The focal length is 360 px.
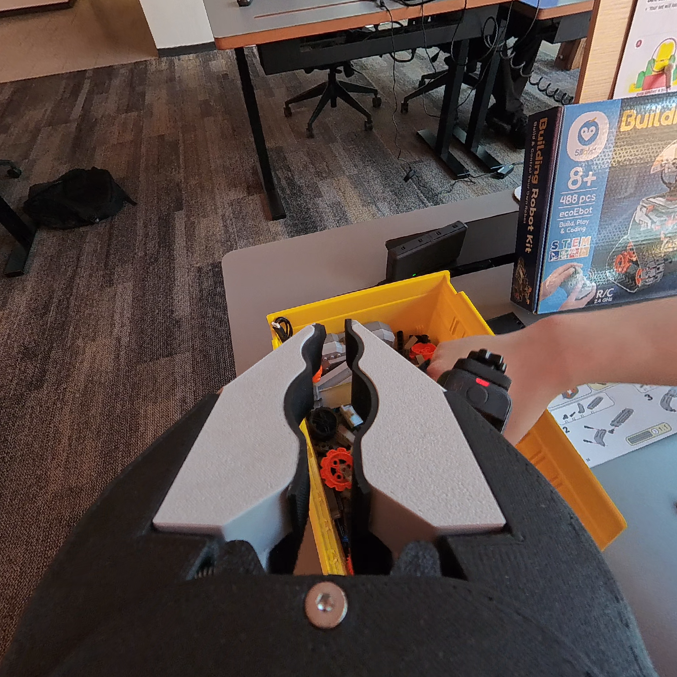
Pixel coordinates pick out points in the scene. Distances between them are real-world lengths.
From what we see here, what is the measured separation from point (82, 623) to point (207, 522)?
0.021 metres

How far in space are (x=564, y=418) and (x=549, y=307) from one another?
0.142m

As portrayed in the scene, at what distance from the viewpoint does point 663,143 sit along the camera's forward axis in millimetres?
394

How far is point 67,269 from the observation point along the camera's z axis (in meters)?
1.725

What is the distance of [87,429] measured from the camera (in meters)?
1.196

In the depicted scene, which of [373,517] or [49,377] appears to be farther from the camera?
[49,377]

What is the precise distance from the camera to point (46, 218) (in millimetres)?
1897

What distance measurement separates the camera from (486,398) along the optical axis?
0.200 metres

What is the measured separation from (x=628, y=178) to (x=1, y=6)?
729.1 centimetres

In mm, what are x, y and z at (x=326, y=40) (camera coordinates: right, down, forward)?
(-45, -1080, 1367)

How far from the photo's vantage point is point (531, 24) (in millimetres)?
1462

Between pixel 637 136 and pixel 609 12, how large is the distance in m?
0.135

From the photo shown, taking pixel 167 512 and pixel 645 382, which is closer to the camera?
pixel 167 512

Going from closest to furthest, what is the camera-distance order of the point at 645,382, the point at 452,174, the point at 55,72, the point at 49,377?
1. the point at 645,382
2. the point at 49,377
3. the point at 452,174
4. the point at 55,72

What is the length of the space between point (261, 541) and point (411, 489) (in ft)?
0.103

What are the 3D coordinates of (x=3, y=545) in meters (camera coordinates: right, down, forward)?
(-0.967, 0.602, 0.984)

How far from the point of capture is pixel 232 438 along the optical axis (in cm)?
8.1

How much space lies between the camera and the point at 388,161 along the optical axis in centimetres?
216.9

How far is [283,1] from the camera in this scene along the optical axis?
56.79 inches

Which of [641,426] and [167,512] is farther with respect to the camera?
[641,426]

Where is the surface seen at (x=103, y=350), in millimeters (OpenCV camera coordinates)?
(-934, 56, 1405)

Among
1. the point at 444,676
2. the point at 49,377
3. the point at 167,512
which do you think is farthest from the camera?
the point at 49,377

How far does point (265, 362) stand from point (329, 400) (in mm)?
291
